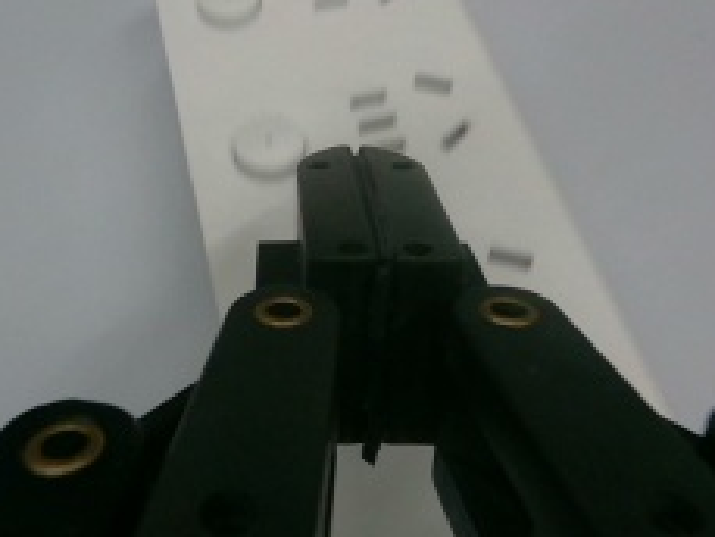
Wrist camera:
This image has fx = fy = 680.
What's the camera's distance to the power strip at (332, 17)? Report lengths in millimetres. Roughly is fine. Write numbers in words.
one hundred fifty-three millimetres

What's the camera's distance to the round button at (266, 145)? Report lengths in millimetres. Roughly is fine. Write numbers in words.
one hundred thirty-five millimetres

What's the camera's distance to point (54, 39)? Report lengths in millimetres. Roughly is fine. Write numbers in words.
one hundred eighty-seven millimetres

